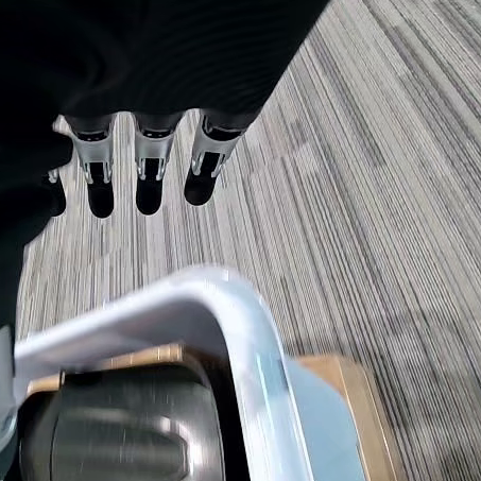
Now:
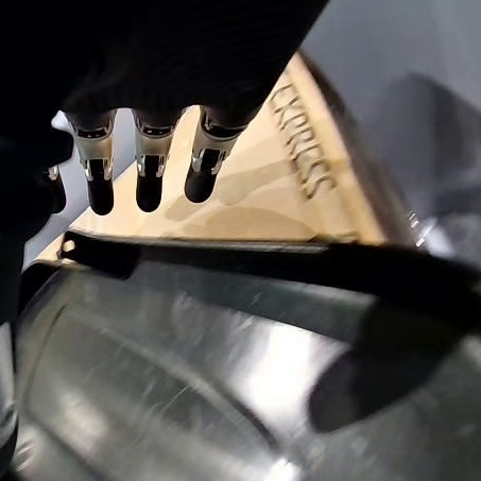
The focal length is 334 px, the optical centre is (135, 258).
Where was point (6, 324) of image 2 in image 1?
on the gripper
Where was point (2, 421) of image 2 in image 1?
on the gripper
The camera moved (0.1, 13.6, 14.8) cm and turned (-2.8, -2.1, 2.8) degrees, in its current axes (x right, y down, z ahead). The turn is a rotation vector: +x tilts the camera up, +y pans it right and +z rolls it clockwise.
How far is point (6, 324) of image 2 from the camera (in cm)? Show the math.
In image 1: it moves with the camera, so can't triangulate
Estimated depth ≈ 7.5 cm
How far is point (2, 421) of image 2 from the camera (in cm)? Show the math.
In image 1: it moves with the camera, so can't triangulate
Estimated depth ≈ 8.7 cm
